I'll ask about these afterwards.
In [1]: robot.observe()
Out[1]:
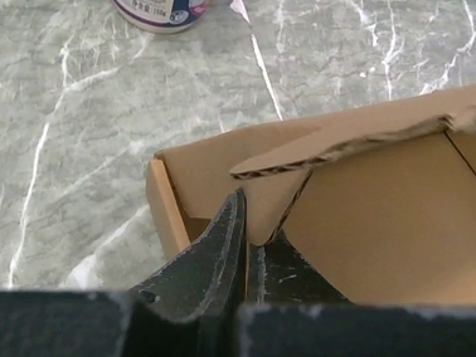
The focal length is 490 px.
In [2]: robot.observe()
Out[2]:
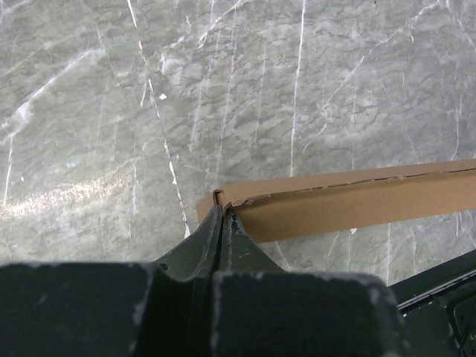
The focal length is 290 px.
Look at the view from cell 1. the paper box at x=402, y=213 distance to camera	26.2cm
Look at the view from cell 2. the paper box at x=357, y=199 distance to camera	16.3cm
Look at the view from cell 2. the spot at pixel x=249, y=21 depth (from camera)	31.9cm
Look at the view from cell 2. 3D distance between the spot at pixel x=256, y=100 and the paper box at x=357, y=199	18.1cm
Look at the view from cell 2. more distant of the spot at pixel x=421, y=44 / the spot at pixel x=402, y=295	the spot at pixel x=421, y=44
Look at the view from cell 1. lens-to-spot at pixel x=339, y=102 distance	29.5cm
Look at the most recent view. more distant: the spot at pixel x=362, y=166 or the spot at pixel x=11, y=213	the spot at pixel x=362, y=166
